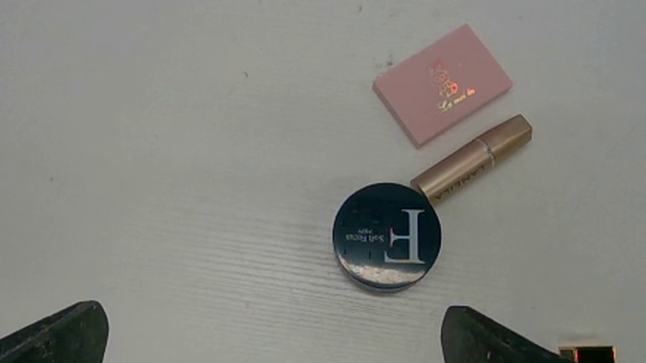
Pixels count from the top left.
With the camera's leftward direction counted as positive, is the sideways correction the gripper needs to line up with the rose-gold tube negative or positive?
Negative.
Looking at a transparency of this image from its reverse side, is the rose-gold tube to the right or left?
Left.
